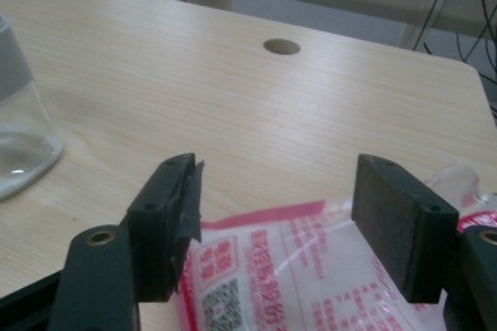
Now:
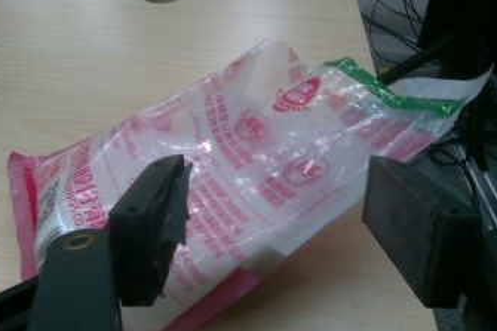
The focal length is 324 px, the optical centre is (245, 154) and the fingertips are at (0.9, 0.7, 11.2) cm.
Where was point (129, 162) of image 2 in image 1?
[316, 284]
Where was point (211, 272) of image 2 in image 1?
out of view
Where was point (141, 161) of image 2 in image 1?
[325, 285]
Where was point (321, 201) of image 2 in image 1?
out of view
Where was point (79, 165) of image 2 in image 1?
[262, 273]
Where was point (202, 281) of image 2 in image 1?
out of view
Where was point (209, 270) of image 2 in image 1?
out of view
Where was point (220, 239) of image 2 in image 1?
out of view
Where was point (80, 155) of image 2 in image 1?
[260, 257]
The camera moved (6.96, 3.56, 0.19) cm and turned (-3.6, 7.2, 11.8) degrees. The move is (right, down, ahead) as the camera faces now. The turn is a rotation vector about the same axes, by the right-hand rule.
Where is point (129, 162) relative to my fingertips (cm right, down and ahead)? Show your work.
Match in image 1: (316, 284)
Lens distortion: small
With the camera's turn undone = (316, 284) rotated by (3.6, -7.2, -11.8) degrees = (295, 246)
Shift in x = 295 - 129 = 166 px
Pixels from centre = 295 - 245 = 50 px
Depth = (focal length * move right - pixels from centre * move ahead) / shift = (324 * 6.96 - 50 * 0.19) / 166 = (2255.04 - 9.5) / 166 = 2245.54 / 166 = 13.5 cm
Right of the camera = (x - centre x) * depth / focal length = (129 - 245) * 13.5 / 324 = -4.8 cm
Down from the camera = (y - centre y) * depth / focal length = (162 - 154) * 13.5 / 324 = 0.3 cm
Offset = (right, down, depth) - fingertips = (-4.8, 0.3, 13.5) - (0.9, 0.7, 11.2) = (-5.7, -0.4, 2.3) cm
Would the fingertips close on that exact spot? no
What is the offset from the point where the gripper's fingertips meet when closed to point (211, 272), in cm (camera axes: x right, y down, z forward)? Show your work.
Match in image 1: out of view, so can't triangulate
Depth by eye ≈ 11.8 cm
Right of the camera = (x - centre x) * depth / focal length = (211 - 245) * 11.8 / 324 = -1.2 cm
Down from the camera = (y - centre y) * depth / focal length = (272 - 154) * 11.8 / 324 = 4.3 cm
Offset = (right, down, depth) - fingertips = (-1.2, 4.3, 11.8) - (0.9, 0.7, 11.2) = (-2.1, 3.6, 0.6) cm
Would the fingertips close on that exact spot? no
